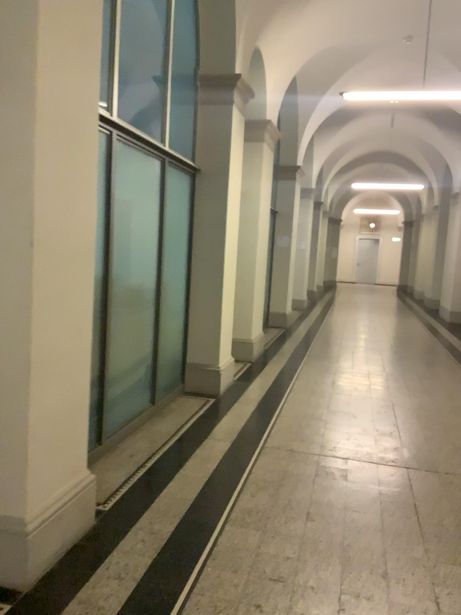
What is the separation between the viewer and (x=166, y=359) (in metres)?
4.93

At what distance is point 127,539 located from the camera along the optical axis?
8.80ft

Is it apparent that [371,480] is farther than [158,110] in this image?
No

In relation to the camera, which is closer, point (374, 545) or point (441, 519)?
point (374, 545)

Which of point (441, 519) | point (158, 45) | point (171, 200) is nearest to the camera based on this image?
point (441, 519)

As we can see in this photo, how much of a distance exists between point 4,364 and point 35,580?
3.01 ft

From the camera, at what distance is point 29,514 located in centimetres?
230

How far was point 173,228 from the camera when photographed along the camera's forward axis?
4.65 m

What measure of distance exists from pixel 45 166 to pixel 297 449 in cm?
269

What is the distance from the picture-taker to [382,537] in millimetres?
2851

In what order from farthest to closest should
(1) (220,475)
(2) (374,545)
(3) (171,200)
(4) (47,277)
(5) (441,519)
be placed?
(3) (171,200) → (1) (220,475) → (5) (441,519) → (2) (374,545) → (4) (47,277)

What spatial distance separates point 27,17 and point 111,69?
1.33 meters

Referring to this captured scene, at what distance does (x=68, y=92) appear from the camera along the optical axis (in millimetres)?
2317

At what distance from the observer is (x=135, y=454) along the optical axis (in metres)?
3.70

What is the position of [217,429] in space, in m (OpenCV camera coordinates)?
(-0.10, 0.96, 4.34)

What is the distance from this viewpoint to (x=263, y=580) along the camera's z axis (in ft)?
7.97

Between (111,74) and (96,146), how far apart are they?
52 centimetres

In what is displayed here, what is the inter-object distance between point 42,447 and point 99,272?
1.33 meters

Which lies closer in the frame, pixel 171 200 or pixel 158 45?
pixel 158 45

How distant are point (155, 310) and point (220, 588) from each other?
2565 mm

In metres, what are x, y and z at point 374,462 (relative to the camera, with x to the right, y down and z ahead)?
(1.00, 1.07, 3.84)

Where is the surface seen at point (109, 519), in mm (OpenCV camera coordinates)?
(-626, 1096, 2869)

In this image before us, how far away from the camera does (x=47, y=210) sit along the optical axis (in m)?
2.24
